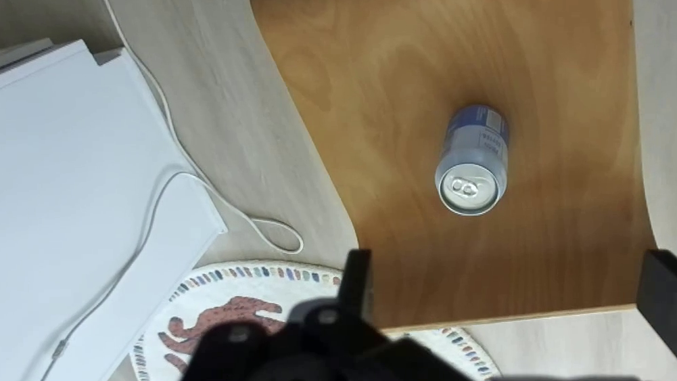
more remote of the silver-blue can at (x=474, y=161) and the brown wooden chair at (x=549, y=265)	the brown wooden chair
the silver-blue can at (x=474, y=161) width across	65 mm
